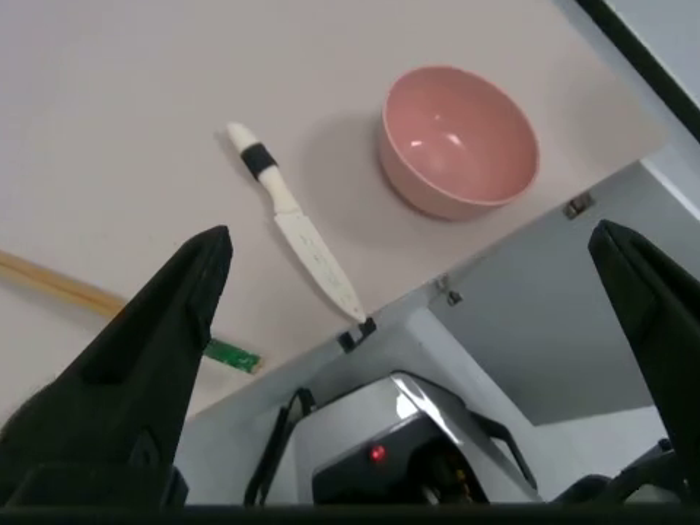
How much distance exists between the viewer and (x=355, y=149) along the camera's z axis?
1.479 ft

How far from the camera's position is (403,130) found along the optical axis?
1.485 feet

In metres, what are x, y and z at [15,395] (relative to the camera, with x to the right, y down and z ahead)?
(-0.206, 0.083, 0.306)

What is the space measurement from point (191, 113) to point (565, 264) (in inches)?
24.22

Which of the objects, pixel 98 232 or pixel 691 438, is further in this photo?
pixel 98 232

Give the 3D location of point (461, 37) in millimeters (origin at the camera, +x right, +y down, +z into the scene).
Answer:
(133, -269, 566)

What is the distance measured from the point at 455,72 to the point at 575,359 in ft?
2.184

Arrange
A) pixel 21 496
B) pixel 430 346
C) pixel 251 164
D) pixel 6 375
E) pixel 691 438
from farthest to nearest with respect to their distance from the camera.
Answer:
pixel 430 346, pixel 251 164, pixel 6 375, pixel 691 438, pixel 21 496

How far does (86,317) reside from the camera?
334mm

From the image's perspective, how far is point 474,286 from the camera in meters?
0.977

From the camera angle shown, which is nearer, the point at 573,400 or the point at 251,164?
the point at 251,164

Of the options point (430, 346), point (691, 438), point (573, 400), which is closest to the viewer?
point (691, 438)

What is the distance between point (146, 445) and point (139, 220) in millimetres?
322

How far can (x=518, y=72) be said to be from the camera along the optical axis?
56.4 cm

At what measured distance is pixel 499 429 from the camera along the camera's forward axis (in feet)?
3.739

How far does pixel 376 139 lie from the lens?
1.516 feet

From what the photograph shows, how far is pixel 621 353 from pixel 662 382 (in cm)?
81.0

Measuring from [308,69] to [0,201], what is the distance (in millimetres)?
283

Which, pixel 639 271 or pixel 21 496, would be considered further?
pixel 639 271

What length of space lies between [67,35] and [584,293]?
76.4cm

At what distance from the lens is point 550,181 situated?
0.499 meters

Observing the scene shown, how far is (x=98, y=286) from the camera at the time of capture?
1.131 ft

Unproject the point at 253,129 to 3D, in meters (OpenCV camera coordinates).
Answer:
(-0.086, -0.118, 0.433)
